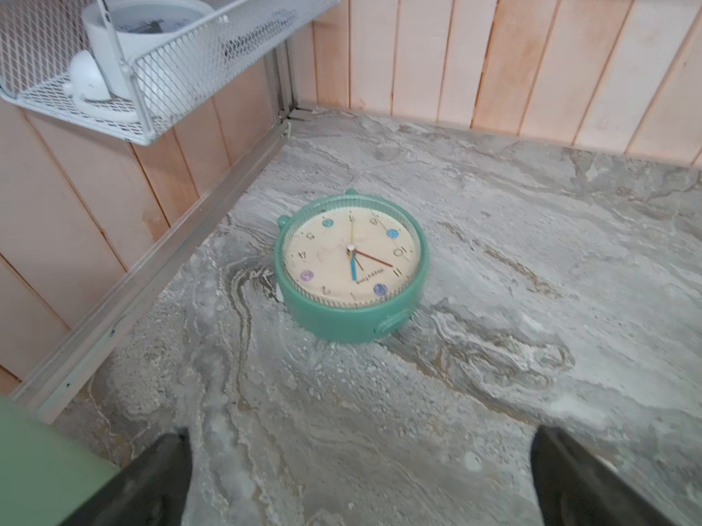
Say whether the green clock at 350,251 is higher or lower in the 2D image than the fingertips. higher
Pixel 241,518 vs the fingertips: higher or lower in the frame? lower
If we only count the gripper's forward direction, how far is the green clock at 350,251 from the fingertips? 18.3 centimetres
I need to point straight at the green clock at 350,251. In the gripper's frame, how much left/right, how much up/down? left by 0.8 centimetres and down by 4.7 centimetres
